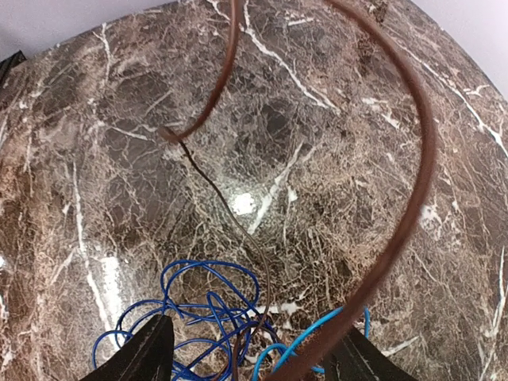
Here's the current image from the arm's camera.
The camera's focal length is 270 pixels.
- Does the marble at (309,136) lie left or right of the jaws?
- Should be right.
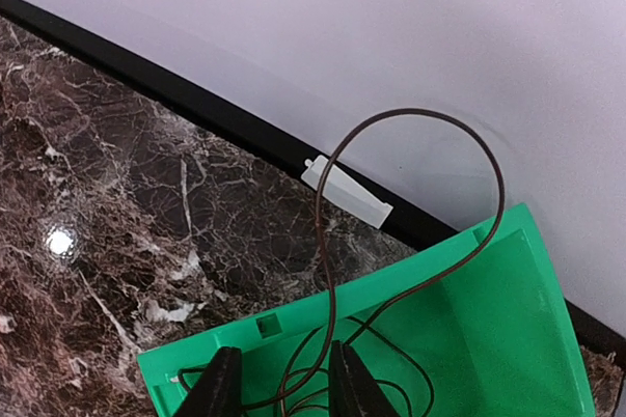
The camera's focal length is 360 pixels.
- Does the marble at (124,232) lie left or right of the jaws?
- Should be left.
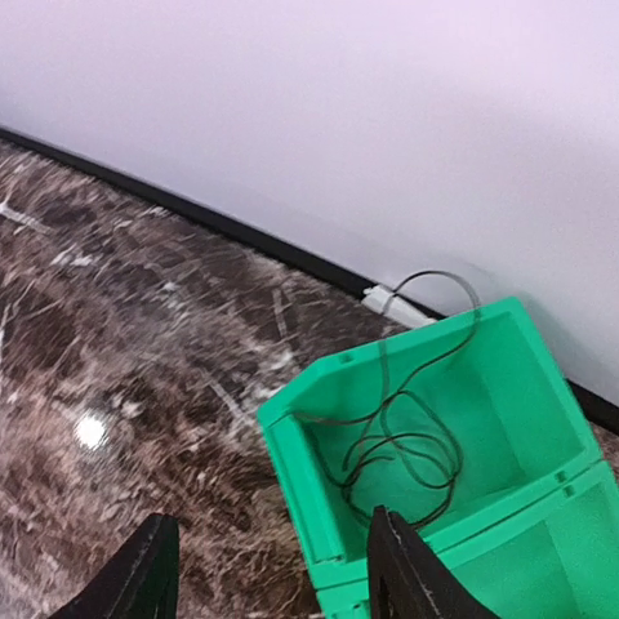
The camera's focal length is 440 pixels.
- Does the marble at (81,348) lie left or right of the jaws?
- Should be left.
